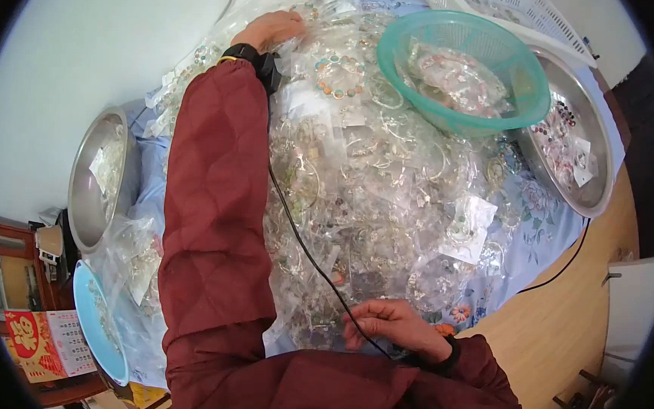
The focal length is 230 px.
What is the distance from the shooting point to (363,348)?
0.28m

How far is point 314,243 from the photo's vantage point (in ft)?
0.97

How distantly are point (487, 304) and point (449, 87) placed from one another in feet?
1.12

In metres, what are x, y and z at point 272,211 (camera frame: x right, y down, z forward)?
(-0.068, 0.009, 0.284)

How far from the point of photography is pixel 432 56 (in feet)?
0.90

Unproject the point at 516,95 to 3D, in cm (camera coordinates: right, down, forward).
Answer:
(28.2, -15.7, 22.6)

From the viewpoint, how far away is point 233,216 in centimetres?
17.3

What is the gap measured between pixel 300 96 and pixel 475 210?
11.39 inches

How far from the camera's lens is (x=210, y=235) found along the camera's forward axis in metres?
0.16

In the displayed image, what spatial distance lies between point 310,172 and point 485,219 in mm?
266

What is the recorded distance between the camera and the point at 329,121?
238 mm

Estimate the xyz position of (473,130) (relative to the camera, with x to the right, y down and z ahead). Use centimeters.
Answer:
(17.6, -8.6, 22.5)

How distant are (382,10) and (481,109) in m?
0.36

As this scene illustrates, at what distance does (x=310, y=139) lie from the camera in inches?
9.91

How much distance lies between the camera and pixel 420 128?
0.26m

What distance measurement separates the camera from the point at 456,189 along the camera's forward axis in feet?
0.91
